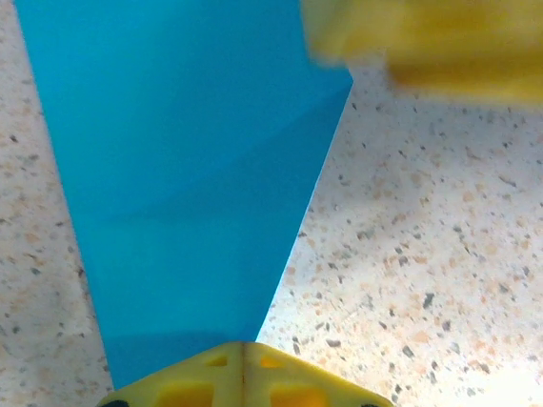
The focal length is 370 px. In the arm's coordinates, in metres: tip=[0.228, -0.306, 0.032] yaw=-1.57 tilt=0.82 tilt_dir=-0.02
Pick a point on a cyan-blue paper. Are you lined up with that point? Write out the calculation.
Cyan-blue paper: at (192, 113)
Spot straight below the gripper: (241, 364)
Gap right in the image ≈ -0.019 m
Gap up in the image ≈ 0.089 m
Image right, in the arm's axes = (cos(yaw), sin(yaw)) = (cos(-1.57), sin(-1.57)) = (0.001, -1.000)
Image up, in the arm's axes = (-sin(yaw), cos(yaw)) = (1.000, 0.001)
Move = gap right · image right + gap up · image up = -0.019 · (0.001, -1.000) + 0.089 · (1.000, 0.001) = (0.089, 0.019) m
New position = tip + move = (0.228, -0.306) + (0.089, 0.019) = (0.317, -0.287) m
Distance to move = √(0.089² + 0.019²) = 0.091 m
Lined up (within 0.02 m)? 0.091 ≥ 0.02, so no
